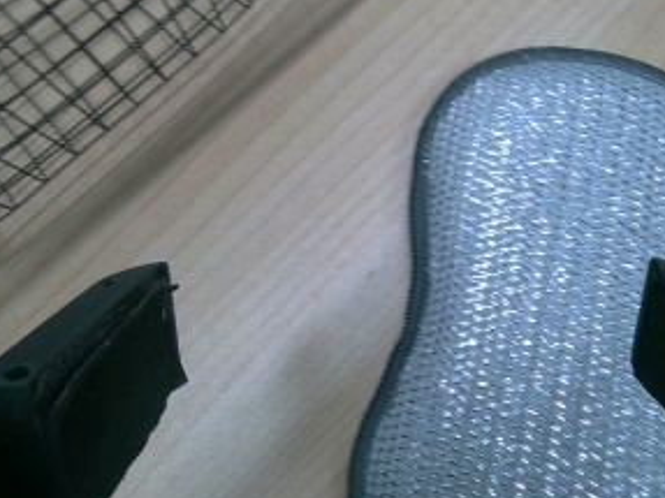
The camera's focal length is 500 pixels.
Based on this photo, what's the distance between the surface at (631, 462) and the surface at (300, 246)? -> 11.1cm
What's the as-the-crow-flies distance from the surface at (594, 40) to the surface at (413, 478)? -> 15.5cm
Depth to the surface at (594, 40), please. -> 17.1cm
depth check: the surface at (413, 478) vs the surface at (487, 63), which is farther -> the surface at (487, 63)
How much distance separates the camera from the surface at (631, 462)? -> 12.5cm
